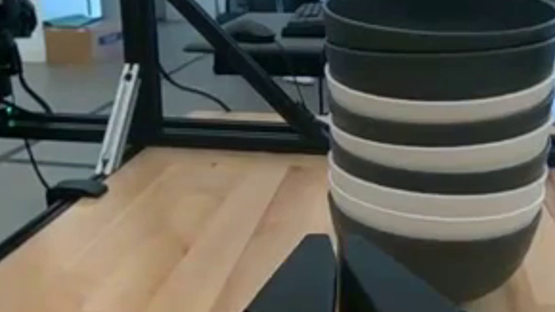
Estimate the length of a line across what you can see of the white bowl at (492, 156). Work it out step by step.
Physical size ≈ 12.4 cm
Opposite edges: (343, 147), (544, 149)
Size in the image = √((544 − 343)² + (149 − 147)²) = 201 px
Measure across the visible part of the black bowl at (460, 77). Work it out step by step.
Physical size ≈ 13.2 cm
Opposite edges: (332, 73), (554, 65)
Size in the image = √((554 − 332)² + (73 − 65)²) = 222 px
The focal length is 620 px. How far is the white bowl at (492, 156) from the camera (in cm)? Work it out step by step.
Distance from the camera = focal length × physical size ÷ size in the image = 620 × 12.4 ÷ 201 = 38.2 cm
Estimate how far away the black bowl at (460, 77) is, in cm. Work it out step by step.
Distance from the camera = focal length × physical size ÷ size in the image = 620 × 13.2 ÷ 222 = 36.9 cm
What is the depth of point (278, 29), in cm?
133.6
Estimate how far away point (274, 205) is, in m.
0.63
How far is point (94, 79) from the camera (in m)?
4.92
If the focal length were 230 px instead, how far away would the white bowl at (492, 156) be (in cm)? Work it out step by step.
Distance from the camera = focal length × physical size ÷ size in the image = 230 × 12.4 ÷ 201 = 14.2 cm
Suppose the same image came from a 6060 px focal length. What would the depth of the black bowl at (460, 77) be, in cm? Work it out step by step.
Distance from the camera = focal length × physical size ÷ size in the image = 6060 × 13.2 ÷ 222 = 360.3 cm
